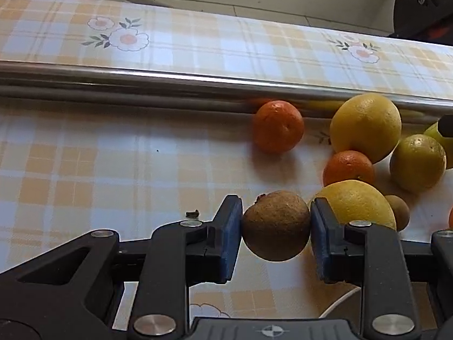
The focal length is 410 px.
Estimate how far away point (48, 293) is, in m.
0.063
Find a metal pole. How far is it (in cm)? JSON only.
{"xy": [65, 77], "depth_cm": 26.7}
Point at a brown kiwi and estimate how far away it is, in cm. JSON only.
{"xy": [276, 231], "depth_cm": 13.2}
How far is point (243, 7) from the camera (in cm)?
149.3
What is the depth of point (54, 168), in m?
0.237
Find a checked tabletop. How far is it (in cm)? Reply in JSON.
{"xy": [11, 156], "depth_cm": 23.0}
